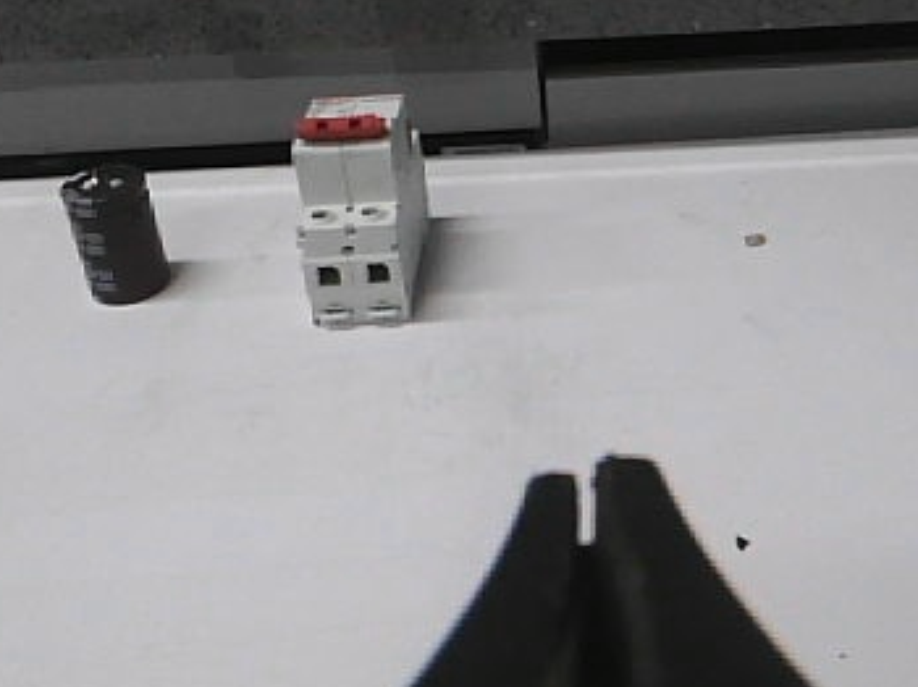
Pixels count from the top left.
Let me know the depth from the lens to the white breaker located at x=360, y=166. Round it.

18 inches

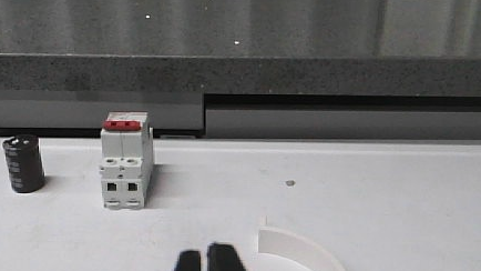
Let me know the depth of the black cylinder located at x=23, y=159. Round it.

19 inches

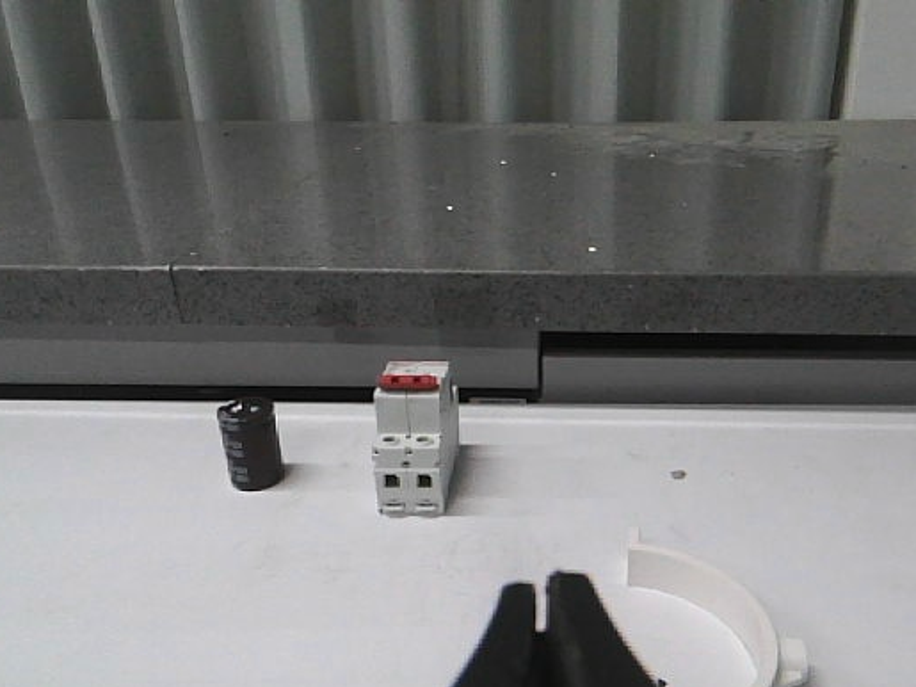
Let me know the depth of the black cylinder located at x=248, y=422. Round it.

19 inches

